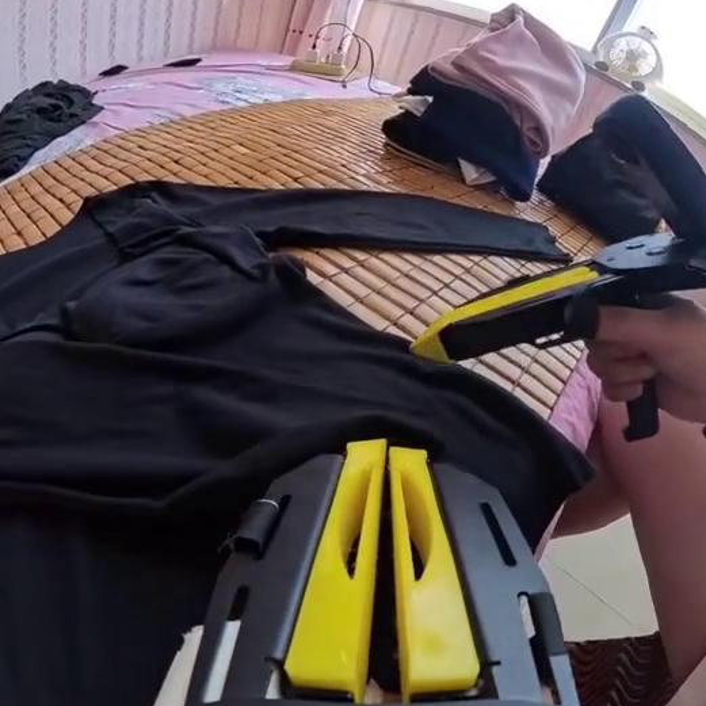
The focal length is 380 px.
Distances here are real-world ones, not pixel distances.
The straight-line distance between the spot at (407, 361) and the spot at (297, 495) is 16.1 cm.
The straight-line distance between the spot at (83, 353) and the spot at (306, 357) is 14.0 cm.
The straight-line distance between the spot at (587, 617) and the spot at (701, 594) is 59.5 cm.
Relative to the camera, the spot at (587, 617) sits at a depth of 55.0 cm.
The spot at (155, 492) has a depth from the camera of 17.0 cm.
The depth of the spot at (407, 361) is 24.2 cm.
